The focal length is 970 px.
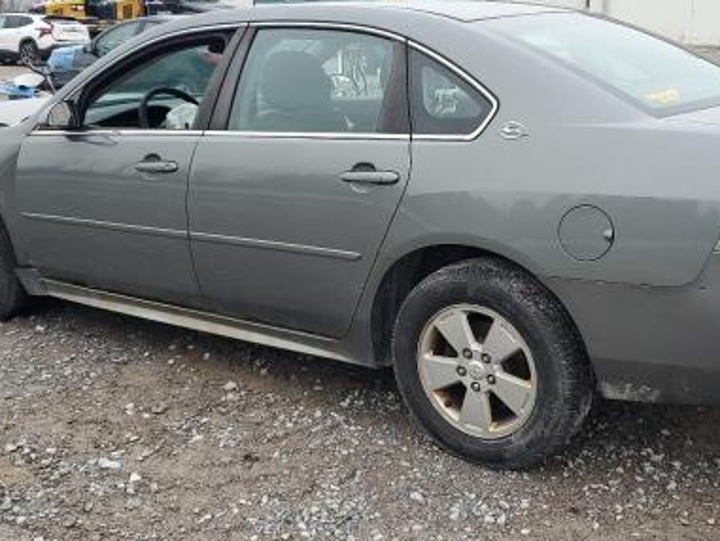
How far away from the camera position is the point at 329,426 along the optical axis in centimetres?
369

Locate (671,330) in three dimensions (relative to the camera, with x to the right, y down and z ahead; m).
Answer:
(0.91, 0.17, 2.76)

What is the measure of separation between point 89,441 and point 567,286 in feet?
6.25

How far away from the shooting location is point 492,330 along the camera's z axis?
123 inches

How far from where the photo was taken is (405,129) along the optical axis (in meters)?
3.29

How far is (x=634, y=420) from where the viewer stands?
356 cm

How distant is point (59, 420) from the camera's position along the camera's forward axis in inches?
153

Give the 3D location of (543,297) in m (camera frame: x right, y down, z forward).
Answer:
(0.58, 0.09, 3.01)

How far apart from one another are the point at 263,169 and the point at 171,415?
1.06 metres

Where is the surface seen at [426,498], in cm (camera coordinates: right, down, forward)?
(22, 74, 315)

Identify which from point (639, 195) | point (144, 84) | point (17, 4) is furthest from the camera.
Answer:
point (17, 4)

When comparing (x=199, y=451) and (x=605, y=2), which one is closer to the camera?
(x=199, y=451)

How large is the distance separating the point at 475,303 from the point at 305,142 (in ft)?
2.99

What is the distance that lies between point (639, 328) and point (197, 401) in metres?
1.92

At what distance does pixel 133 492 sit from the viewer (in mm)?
3316

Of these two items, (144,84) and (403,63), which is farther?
(144,84)

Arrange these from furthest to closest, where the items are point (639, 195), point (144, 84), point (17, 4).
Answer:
point (17, 4)
point (144, 84)
point (639, 195)

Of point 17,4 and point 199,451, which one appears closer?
point 199,451

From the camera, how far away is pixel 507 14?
3.63m

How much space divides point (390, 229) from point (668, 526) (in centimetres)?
129

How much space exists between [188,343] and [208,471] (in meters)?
1.28

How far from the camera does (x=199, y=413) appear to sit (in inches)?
153

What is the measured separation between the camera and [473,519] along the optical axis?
3.01 m
